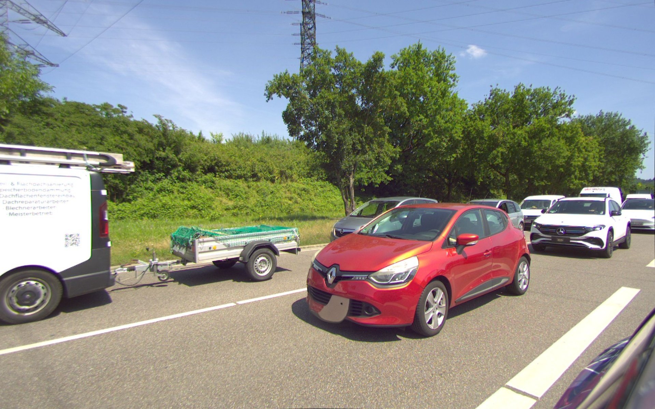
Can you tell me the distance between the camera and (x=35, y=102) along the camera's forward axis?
50.2 ft

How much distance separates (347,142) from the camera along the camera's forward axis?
14271mm

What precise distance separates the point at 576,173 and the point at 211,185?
34795 millimetres

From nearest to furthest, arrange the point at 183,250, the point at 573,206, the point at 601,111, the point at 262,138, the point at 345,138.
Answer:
the point at 183,250 → the point at 573,206 → the point at 345,138 → the point at 262,138 → the point at 601,111

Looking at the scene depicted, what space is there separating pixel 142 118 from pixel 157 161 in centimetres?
236

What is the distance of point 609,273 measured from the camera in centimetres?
688

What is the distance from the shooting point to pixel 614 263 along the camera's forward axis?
7.90 metres

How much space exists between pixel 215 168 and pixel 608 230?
20642mm

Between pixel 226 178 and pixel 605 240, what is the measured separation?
20.5 metres

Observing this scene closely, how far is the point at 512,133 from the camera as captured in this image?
26152mm

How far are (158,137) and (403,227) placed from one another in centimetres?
1718

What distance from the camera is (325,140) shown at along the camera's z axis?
14.4m

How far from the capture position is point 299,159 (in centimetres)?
2873

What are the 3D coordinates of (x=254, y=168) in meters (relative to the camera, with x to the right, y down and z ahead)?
(-5.04, -2.26, 24.74)

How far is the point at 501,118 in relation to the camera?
30.2m

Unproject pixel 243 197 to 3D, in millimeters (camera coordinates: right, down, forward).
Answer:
(-4690, -153, 20028)

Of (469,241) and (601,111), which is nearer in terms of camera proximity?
(469,241)

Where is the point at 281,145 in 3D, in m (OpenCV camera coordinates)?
(-3.86, -4.93, 31.44)

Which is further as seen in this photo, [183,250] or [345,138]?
[345,138]

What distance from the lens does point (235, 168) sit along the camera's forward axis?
23763 mm

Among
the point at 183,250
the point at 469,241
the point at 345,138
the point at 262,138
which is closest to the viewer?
the point at 469,241

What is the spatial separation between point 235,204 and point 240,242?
1378 centimetres
